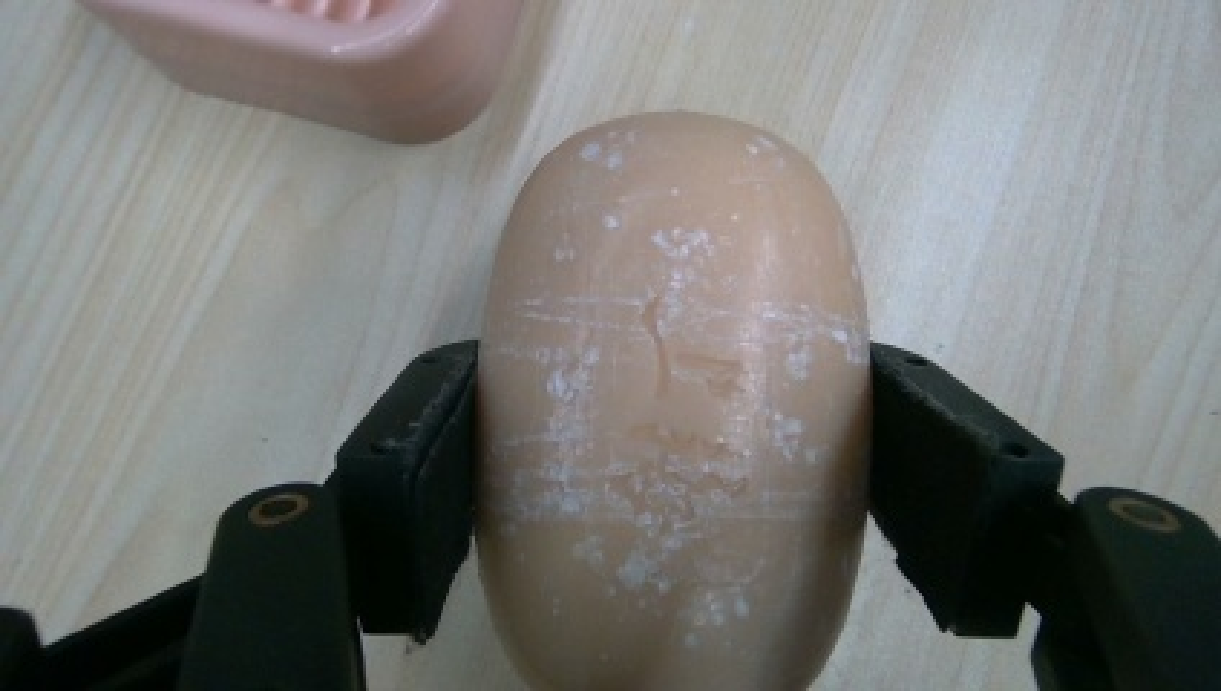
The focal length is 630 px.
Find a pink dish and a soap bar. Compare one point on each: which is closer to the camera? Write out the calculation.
Pink dish: pixel (378, 67), depth ~ 11.1 cm
Soap bar: pixel (675, 346), depth ~ 7.4 cm
Comparison: 7.4 < 11.1
Closer: soap bar
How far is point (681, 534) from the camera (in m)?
0.07
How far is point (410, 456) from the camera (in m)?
0.07
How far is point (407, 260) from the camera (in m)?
0.14
